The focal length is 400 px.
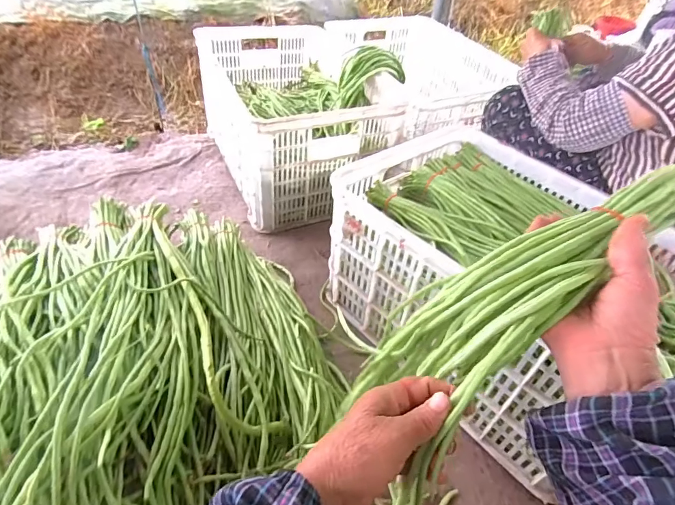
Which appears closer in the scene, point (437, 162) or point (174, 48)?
point (437, 162)

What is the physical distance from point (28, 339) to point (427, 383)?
53.4cm

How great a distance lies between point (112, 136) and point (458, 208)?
7.160 feet

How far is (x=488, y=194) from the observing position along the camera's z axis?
0.786 m

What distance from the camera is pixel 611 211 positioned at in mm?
318

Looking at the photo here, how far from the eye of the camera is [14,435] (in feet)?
1.499

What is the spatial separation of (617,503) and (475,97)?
98.2cm

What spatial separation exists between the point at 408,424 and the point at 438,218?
48.5cm

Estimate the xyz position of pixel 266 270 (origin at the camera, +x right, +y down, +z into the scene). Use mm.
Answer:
(-150, 38, 852)

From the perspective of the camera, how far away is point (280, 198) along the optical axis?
98.9 cm

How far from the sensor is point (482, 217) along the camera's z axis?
2.324 ft

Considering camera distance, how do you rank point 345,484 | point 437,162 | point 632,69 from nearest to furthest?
point 345,484, point 632,69, point 437,162

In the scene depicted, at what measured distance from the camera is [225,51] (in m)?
1.225

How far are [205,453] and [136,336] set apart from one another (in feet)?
0.649

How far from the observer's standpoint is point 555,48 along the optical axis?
2.775 feet

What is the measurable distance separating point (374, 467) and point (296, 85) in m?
1.328

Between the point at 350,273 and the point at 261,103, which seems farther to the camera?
the point at 261,103

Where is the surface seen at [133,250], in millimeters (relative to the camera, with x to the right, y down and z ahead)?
(-351, -3, 693)

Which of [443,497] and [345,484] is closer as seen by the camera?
[345,484]

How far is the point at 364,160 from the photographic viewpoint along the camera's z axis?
76.7 cm

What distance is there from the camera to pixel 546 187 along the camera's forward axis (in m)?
0.835

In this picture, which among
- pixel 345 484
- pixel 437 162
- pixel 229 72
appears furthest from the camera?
pixel 229 72

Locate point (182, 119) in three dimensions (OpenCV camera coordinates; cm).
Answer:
(-94.9, -81.6, 245.6)
